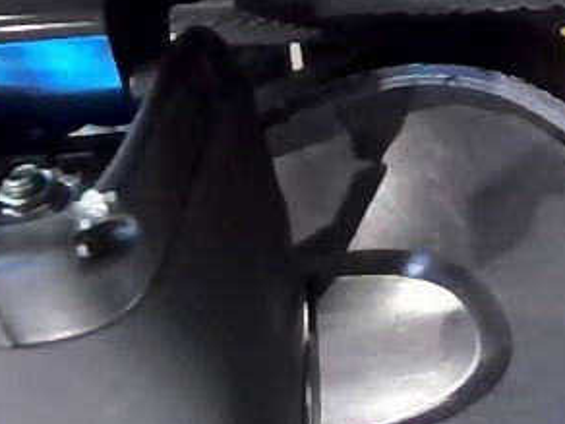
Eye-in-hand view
Euclidean the surface at [248, 386]–the surface at [91, 194] = 3.1 centimeters
point-to-point distance the surface at [206, 192]–the surface at [113, 407] = 2.2 centimeters
camera depth of the surface at [490, 415] = 13.2 centimeters
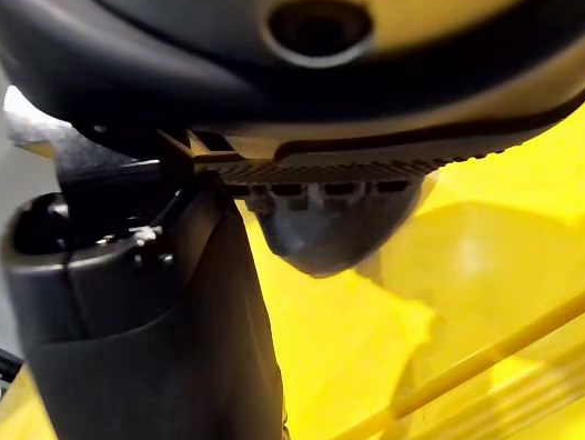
Euclidean the surface at [535, 300]–the surface at [252, 387] = 11.1 centimeters
point-to-point distance the surface at [536, 366]–the surface at [233, 190] = 11.6 centimeters
camera depth of the surface at [365, 297] = 16.4 centimeters
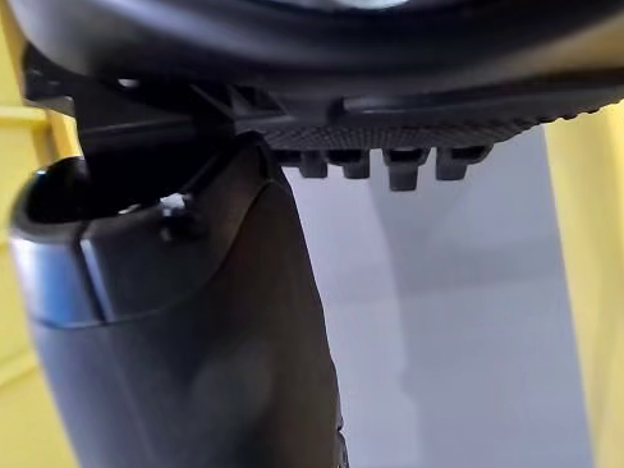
Euclidean the surface at [495, 86]–the surface at [244, 357] = 5.9 centimeters
point-to-point distance the surface at [361, 102]–the surface at [69, 88] = 4.8 centimeters
camera depth of the surface at [495, 86] = 5.8 centimeters
